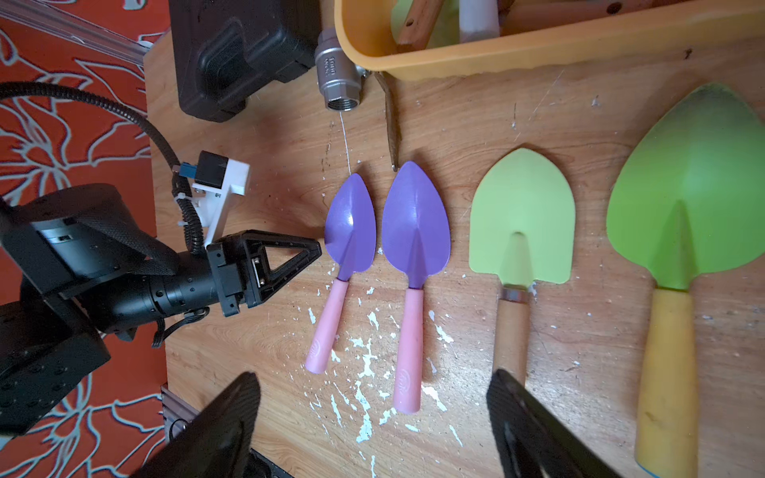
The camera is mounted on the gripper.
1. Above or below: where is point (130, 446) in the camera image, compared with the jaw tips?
In the camera image, point (130, 446) is below the jaw tips.
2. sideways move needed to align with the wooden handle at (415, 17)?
Around 29mm to the right.
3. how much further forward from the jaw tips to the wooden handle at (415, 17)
185mm along the approach axis.
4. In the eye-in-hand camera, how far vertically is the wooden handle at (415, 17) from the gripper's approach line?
Target offset 133mm up.
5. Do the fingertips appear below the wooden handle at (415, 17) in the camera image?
Yes.
